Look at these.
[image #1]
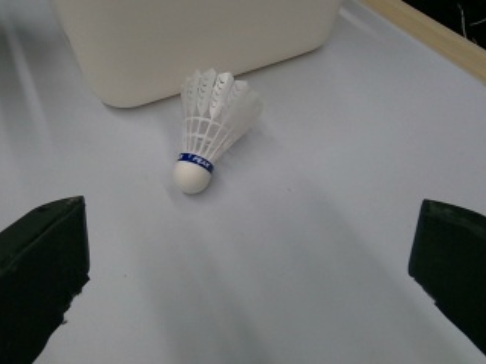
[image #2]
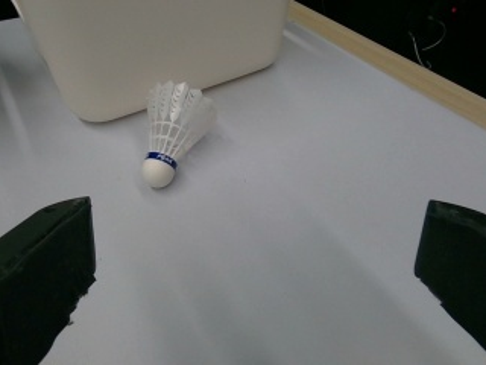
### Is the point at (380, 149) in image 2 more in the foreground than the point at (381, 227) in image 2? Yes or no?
no

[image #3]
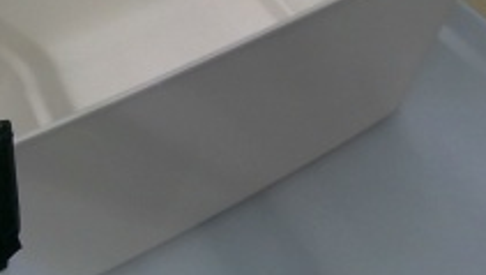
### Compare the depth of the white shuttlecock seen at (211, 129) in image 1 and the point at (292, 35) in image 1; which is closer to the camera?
The nearer one is the white shuttlecock seen at (211, 129) in image 1.

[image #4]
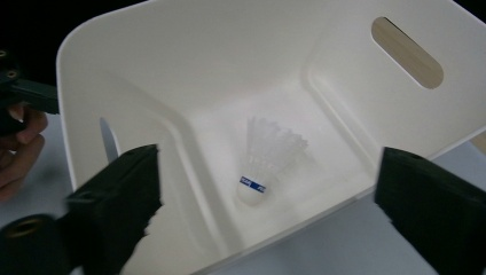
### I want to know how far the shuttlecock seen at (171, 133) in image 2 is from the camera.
Estimated at 26 centimetres.

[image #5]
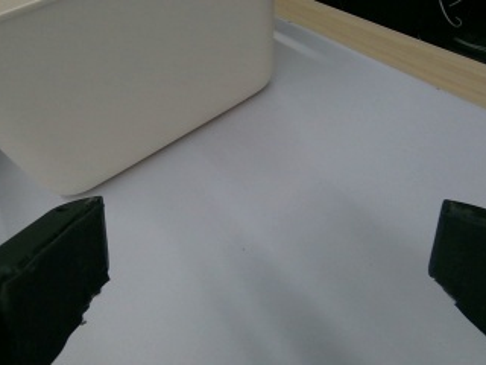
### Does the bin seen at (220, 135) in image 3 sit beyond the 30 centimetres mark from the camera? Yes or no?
no

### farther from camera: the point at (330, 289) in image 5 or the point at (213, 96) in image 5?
The farther one is the point at (213, 96) in image 5.

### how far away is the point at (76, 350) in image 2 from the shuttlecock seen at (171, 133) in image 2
Around 16 centimetres, point to point.

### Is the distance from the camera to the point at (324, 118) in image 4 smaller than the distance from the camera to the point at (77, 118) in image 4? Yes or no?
no

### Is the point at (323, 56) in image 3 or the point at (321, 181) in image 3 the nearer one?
The point at (323, 56) in image 3 is the nearer one.

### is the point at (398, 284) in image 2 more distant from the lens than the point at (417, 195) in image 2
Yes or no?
no

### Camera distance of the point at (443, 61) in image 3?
Estimated at 34 centimetres.

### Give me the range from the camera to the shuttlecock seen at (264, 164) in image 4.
It's 28 centimetres away.

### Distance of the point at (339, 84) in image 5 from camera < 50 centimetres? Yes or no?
yes

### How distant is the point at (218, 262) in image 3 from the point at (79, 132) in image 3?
15 centimetres

